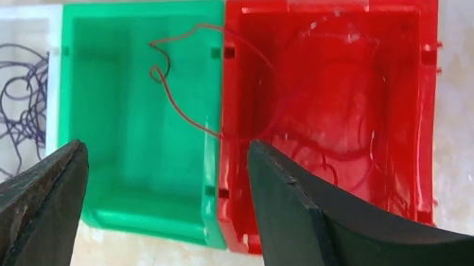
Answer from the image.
Question: how much further does the gripper need to advance to be level with the red bin at (427,104)
Give it in m.
Answer: Estimated 0.057 meters.

Question: Compute the lateral displacement of the red bin at (427,104) from the center of the fingertips. Give it in m.
Answer: About 0.141 meters right, I think.

